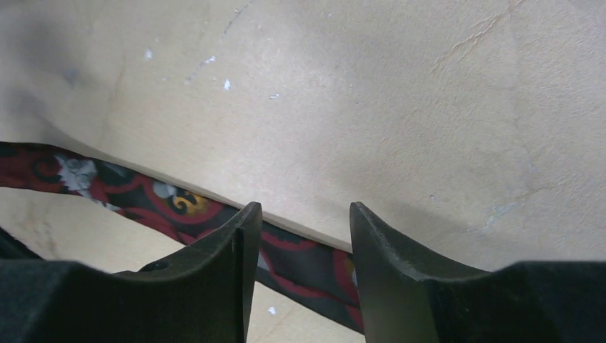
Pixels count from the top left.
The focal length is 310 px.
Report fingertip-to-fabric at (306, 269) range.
79 mm

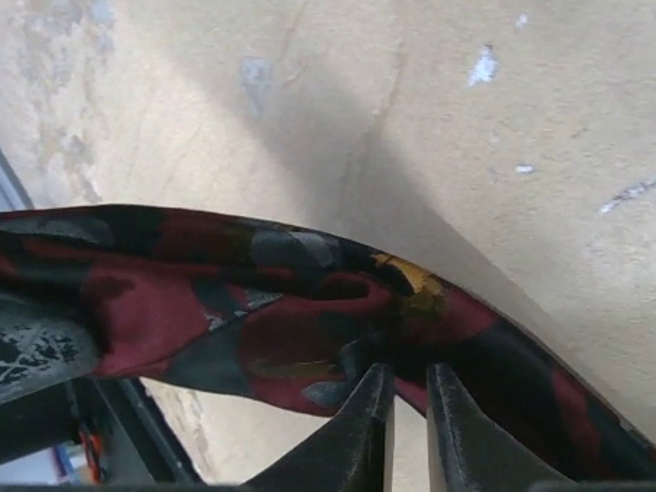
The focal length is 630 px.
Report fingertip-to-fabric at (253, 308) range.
41 mm

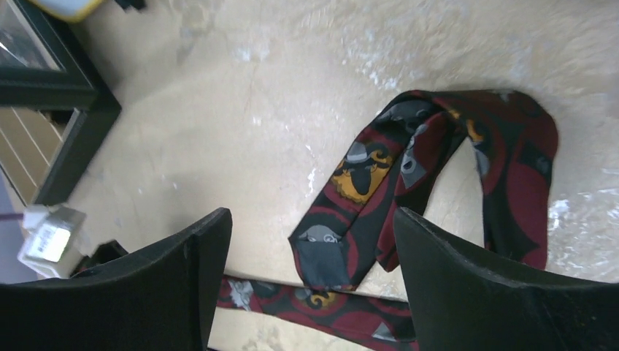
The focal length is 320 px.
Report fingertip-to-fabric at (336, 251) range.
156 mm

